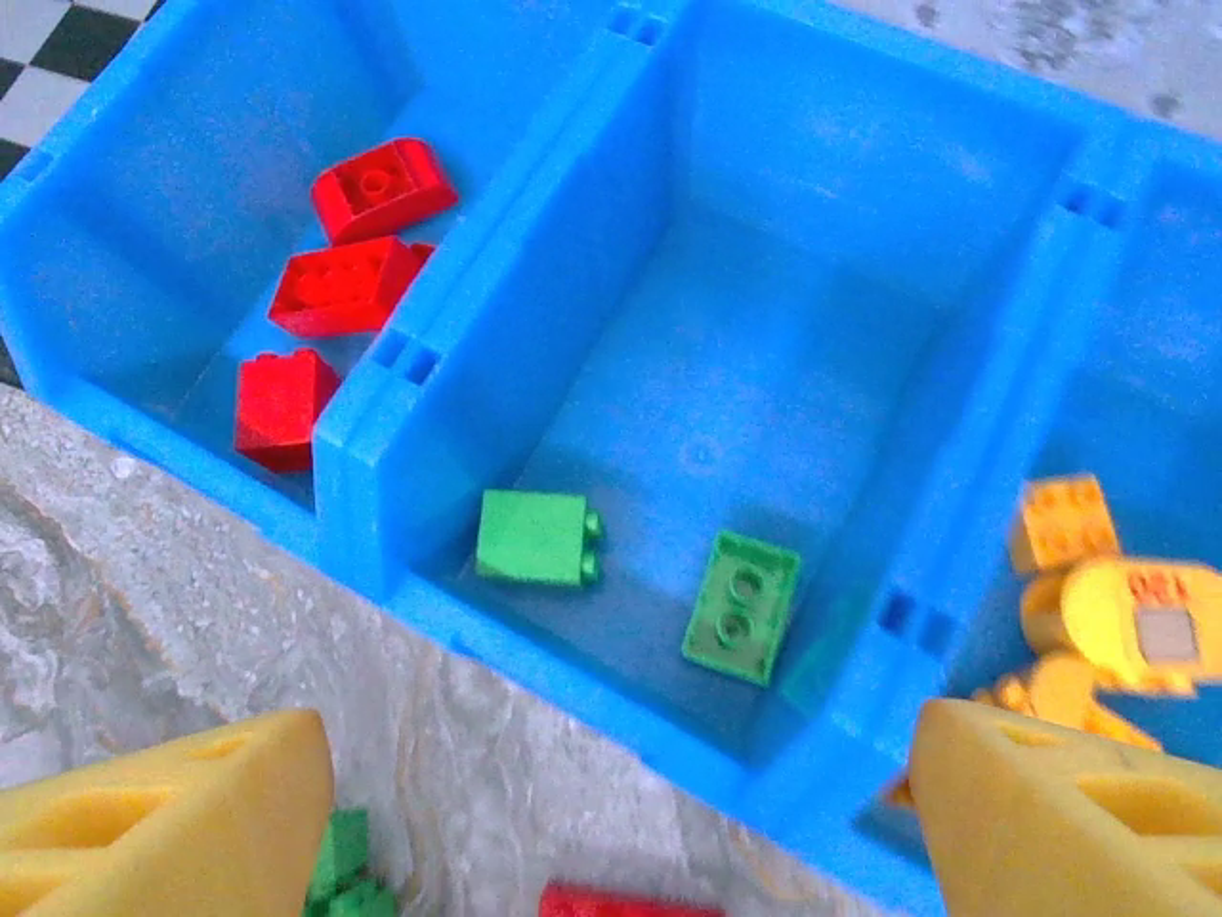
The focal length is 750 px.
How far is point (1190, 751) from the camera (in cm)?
26.7
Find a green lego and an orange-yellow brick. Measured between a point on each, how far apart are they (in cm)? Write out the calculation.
Green lego: pixel (739, 619), depth ≈ 27.7 cm
Orange-yellow brick: pixel (1062, 526), depth ≈ 27.5 cm
Difference in the image plane ≈ 12.5 cm
Depth difference = 27.7 − 27.5 = 0.2 cm
Distance = √(difference in the image plane² + depth difference²) = √(12.5² + 0.2²) = 12.5 cm
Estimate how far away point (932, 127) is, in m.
0.25
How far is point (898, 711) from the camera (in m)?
0.18
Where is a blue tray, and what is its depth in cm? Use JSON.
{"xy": [791, 276], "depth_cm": 33.2}
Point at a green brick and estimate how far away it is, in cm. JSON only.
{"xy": [346, 839], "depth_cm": 25.9}
